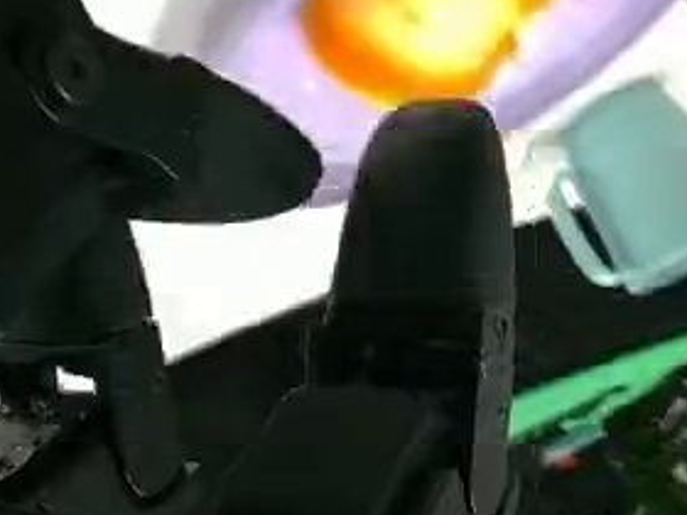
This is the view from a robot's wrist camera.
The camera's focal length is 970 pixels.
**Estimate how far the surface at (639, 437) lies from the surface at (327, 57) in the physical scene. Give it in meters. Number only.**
3.998

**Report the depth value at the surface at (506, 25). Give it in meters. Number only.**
0.271

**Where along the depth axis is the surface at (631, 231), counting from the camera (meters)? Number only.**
0.499

